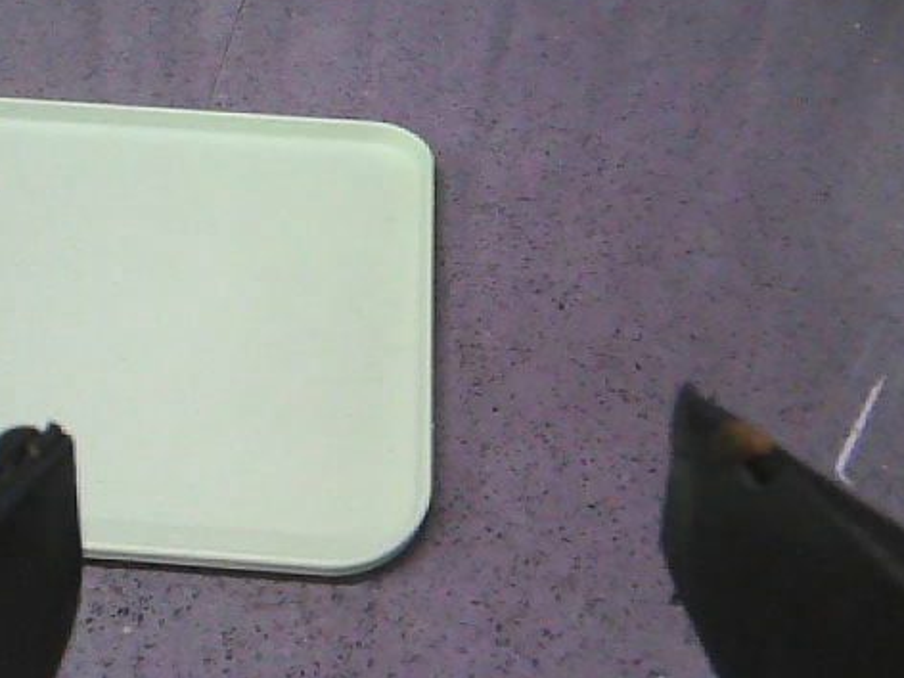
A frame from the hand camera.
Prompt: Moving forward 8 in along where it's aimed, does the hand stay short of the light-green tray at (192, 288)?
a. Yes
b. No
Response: a.

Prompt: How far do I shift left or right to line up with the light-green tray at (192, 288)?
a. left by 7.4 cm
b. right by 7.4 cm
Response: a.

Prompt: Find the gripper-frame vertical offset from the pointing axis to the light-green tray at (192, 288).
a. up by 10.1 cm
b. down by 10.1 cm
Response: b.

